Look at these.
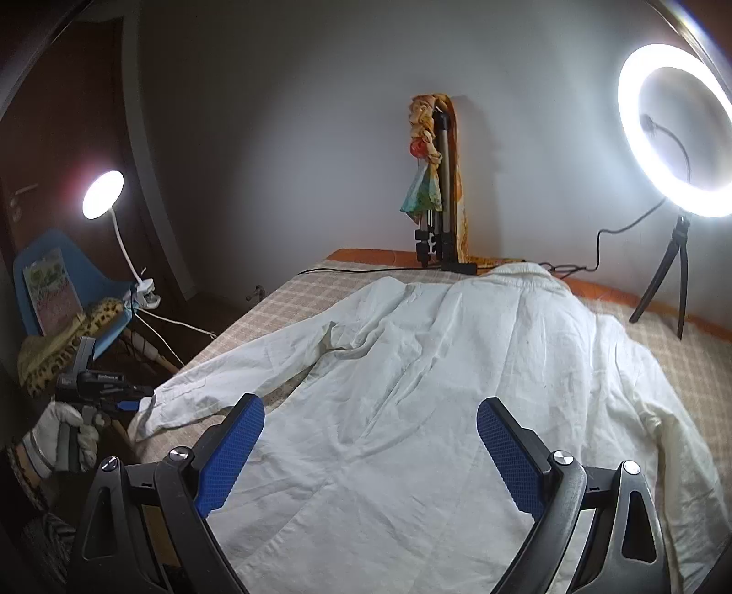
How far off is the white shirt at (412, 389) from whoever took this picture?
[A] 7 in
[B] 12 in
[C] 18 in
B

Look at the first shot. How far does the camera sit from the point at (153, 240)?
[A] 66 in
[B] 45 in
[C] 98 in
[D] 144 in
B

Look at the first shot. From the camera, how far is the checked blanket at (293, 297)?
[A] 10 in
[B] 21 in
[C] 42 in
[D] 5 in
B

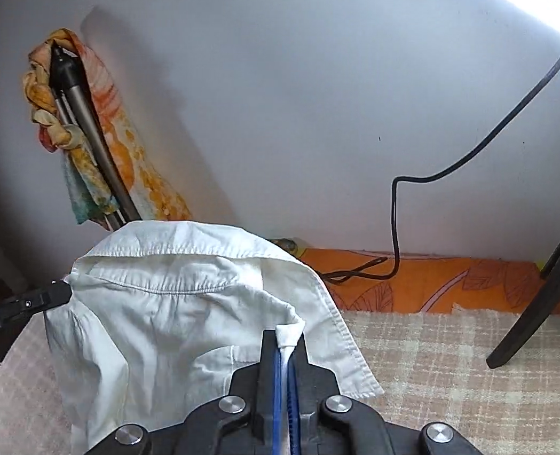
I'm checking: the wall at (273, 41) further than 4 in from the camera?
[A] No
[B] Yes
B

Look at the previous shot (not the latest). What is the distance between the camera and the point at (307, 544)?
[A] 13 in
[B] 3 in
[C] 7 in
C

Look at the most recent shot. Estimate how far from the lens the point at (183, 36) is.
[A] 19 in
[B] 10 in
B

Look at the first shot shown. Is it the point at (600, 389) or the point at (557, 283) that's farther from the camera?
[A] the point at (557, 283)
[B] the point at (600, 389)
A

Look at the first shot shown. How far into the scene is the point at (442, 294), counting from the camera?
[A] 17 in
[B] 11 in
A

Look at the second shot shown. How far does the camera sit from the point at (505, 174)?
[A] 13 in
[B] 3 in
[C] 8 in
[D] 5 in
C

